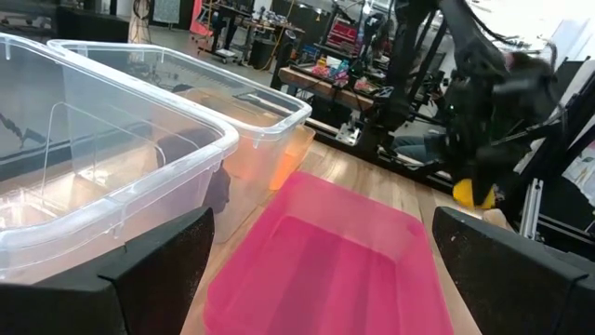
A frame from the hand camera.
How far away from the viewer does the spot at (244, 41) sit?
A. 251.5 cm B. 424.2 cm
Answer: B. 424.2 cm
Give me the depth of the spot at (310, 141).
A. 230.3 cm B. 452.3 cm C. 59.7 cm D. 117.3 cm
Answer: C. 59.7 cm
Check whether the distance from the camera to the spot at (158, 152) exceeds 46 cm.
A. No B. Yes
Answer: A. No
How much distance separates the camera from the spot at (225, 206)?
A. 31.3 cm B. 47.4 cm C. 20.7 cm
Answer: A. 31.3 cm
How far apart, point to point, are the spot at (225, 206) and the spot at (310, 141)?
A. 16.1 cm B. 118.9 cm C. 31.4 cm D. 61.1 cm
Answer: C. 31.4 cm
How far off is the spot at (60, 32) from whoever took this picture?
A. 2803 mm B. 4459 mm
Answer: A. 2803 mm
